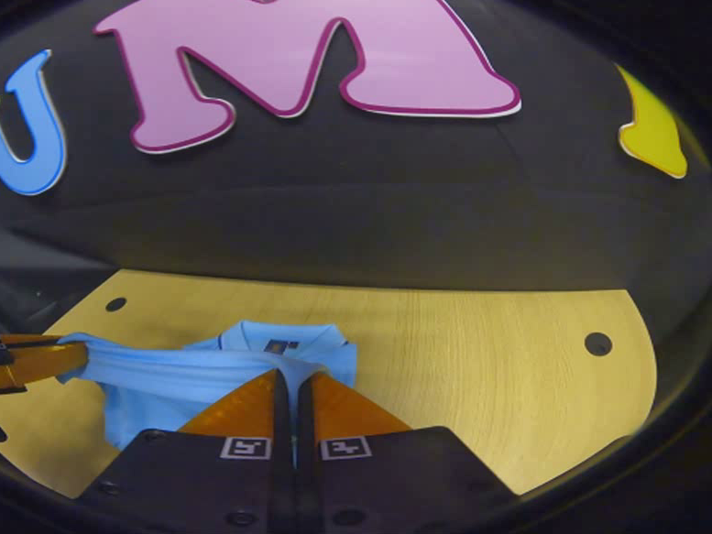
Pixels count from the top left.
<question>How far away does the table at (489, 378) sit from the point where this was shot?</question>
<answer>30.7 cm.</answer>
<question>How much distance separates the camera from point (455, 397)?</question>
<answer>29.1 cm.</answer>
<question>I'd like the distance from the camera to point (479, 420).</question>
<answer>25.4 cm.</answer>
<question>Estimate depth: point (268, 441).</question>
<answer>6.8 cm.</answer>
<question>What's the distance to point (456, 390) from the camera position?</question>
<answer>30.1 cm.</answer>
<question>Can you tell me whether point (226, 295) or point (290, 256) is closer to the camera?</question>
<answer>Point (290, 256).</answer>
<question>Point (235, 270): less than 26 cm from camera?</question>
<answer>No.</answer>
